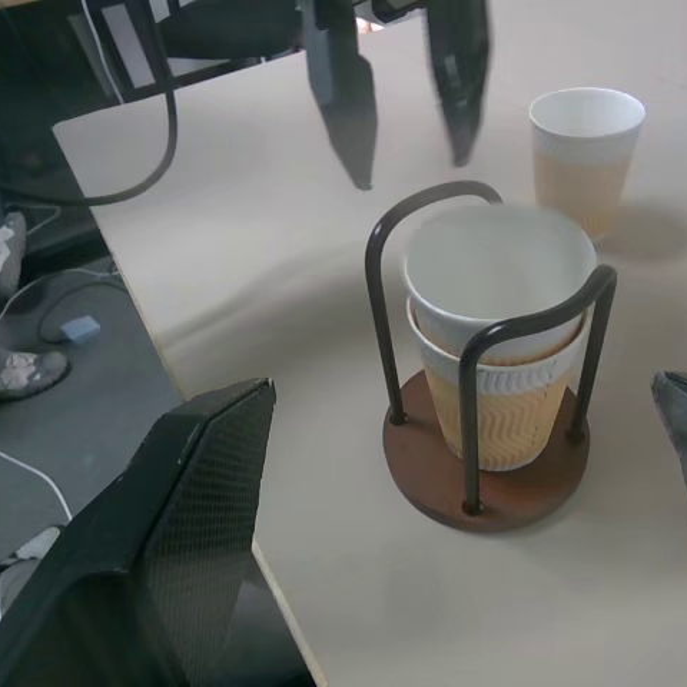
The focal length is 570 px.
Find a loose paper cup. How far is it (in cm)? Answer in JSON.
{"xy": [584, 155], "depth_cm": 35.0}
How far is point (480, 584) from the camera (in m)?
0.246
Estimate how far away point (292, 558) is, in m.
0.260
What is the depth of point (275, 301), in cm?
38.2
